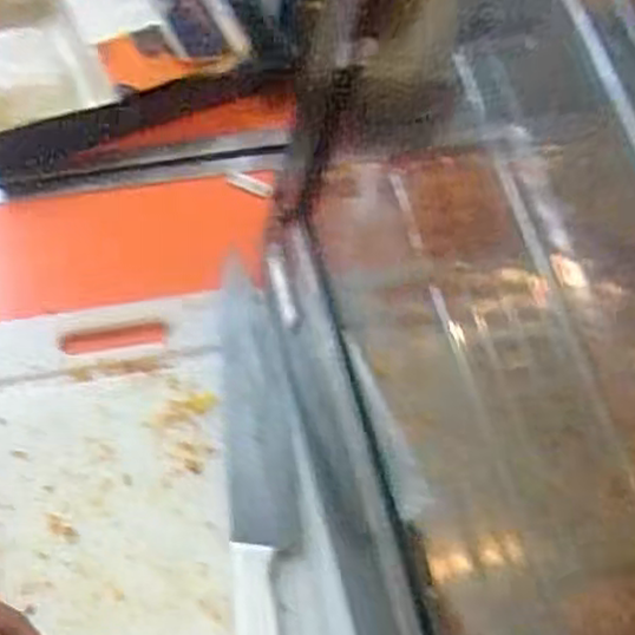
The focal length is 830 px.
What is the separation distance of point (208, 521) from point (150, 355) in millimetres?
138

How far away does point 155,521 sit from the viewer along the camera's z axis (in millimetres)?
571

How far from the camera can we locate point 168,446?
1.964 ft

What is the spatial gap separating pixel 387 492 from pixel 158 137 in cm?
37.0

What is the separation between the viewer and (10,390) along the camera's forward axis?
599 mm

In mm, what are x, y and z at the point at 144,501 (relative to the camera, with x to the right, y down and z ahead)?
(-125, 132, 576)

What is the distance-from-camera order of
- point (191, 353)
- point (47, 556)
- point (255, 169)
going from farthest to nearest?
point (255, 169) → point (191, 353) → point (47, 556)

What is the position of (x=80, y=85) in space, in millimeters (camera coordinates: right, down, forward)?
(-203, -194, 702)

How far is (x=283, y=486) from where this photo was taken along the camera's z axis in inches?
23.35

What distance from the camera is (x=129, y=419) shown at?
1.985ft

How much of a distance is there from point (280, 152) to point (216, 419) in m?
0.26

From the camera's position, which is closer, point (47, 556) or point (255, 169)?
point (47, 556)

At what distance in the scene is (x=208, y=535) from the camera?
572 mm

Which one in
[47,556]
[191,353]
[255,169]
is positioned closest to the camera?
[47,556]

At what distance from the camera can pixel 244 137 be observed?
74.1 cm

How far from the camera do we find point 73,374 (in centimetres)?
61.6

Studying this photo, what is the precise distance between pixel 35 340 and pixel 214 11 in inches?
13.10

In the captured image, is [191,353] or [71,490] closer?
[71,490]

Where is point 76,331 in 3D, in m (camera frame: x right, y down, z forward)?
(-0.192, 0.012, 0.638)

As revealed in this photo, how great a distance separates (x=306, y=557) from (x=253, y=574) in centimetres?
4.0

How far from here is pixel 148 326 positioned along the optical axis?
64.8 centimetres

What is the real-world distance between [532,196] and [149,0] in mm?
360
